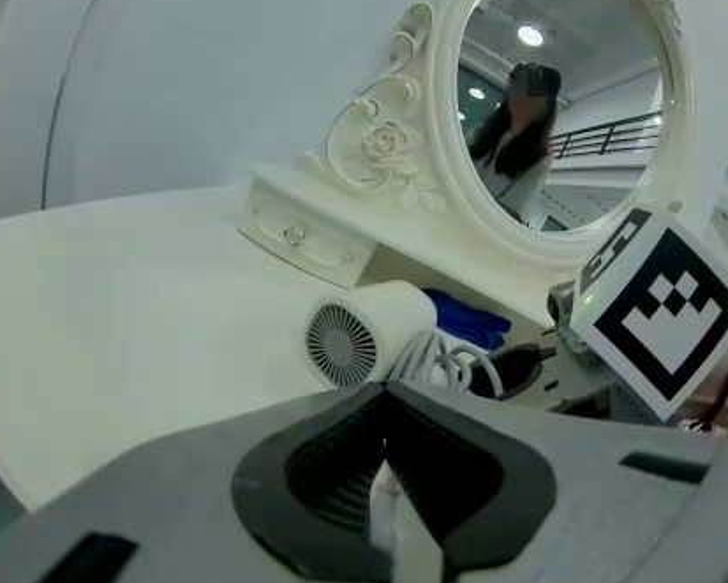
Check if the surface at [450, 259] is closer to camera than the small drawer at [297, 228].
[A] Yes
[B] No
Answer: [B]
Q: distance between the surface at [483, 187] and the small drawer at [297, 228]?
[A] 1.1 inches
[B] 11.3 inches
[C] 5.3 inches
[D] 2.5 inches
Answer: [B]
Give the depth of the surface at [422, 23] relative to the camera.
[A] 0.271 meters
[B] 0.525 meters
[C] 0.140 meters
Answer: [A]
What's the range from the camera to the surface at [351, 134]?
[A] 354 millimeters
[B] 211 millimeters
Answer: [A]
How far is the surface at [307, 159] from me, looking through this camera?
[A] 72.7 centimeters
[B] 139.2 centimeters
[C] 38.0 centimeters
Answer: [C]
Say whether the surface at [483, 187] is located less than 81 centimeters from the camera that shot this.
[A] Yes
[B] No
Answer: [A]
